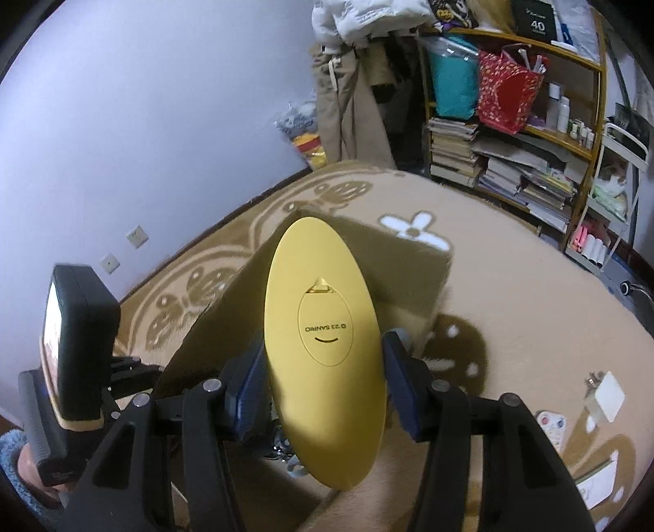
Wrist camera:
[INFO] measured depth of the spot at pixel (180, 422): 6.2 centimetres
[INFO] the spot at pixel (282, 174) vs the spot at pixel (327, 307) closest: the spot at pixel (327, 307)
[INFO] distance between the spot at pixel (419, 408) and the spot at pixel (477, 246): 29.1 centimetres
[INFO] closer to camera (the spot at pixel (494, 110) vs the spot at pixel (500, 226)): the spot at pixel (500, 226)
